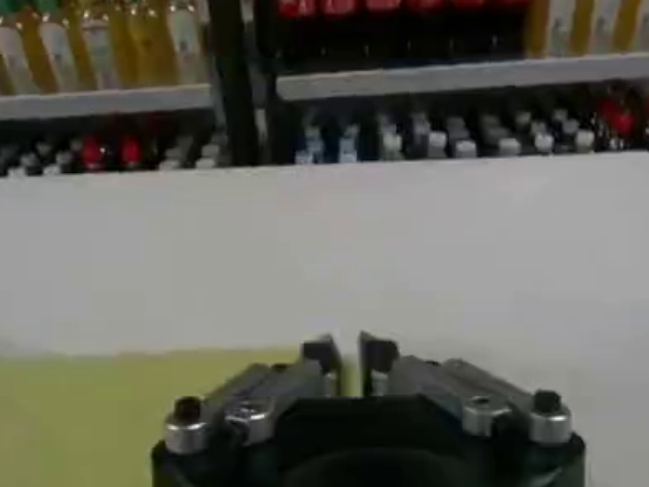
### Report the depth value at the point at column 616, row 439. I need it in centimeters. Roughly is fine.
22 centimeters.

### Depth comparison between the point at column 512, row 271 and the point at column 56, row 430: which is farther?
The point at column 512, row 271.

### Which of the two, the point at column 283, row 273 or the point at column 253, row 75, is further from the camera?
The point at column 253, row 75.

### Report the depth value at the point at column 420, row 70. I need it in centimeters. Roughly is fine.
91 centimeters.

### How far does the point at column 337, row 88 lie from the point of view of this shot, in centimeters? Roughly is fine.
92 centimeters.

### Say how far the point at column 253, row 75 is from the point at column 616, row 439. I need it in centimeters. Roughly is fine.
75 centimeters.

